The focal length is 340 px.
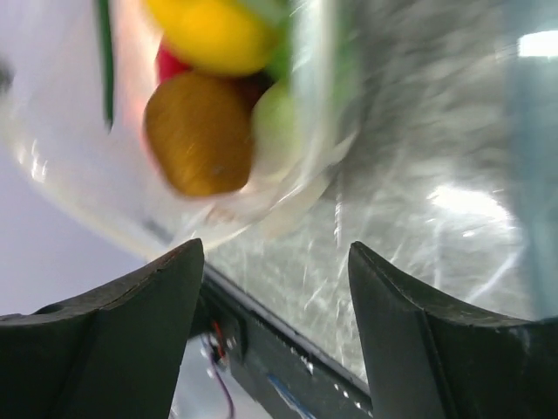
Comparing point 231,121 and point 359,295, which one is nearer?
point 359,295

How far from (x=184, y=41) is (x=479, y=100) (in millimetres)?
142

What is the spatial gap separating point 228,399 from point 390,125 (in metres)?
0.467

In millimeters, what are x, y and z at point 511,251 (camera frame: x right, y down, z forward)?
(111, 22, 167)

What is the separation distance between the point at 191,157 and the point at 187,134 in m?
0.011

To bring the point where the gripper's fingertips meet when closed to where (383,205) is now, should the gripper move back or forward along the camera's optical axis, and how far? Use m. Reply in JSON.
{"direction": "forward", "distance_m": 0.073}

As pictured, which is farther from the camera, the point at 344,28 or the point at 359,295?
the point at 344,28

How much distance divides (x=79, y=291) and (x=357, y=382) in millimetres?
590

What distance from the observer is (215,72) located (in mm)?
170

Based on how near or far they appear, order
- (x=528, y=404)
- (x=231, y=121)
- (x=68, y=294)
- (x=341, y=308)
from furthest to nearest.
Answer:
(x=68, y=294) → (x=341, y=308) → (x=231, y=121) → (x=528, y=404)

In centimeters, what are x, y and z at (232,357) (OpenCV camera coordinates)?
(-7.3, 20.4, 46.4)

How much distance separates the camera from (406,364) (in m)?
0.077

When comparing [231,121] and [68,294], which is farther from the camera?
[68,294]

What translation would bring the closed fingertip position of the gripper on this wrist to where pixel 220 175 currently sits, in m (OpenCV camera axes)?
(-0.028, -0.035, 0.026)

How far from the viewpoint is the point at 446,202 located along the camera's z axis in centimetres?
18.8

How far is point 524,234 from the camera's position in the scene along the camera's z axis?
0.160 meters

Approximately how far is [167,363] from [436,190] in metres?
0.159

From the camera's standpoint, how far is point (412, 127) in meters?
0.195

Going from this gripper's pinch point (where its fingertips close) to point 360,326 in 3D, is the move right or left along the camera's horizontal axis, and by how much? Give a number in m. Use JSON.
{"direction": "right", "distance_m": 0.033}

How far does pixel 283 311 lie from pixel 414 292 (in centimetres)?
27.1

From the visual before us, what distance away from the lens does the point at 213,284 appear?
474mm

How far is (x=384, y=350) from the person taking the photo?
0.309 feet

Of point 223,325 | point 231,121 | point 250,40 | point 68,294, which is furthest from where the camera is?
point 68,294

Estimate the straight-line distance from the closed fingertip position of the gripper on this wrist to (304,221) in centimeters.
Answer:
14.3

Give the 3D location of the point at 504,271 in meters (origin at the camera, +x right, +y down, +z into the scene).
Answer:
(0.110, 0.032, 0.171)

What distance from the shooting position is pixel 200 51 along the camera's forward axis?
15.4 centimetres

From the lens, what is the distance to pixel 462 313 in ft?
0.241
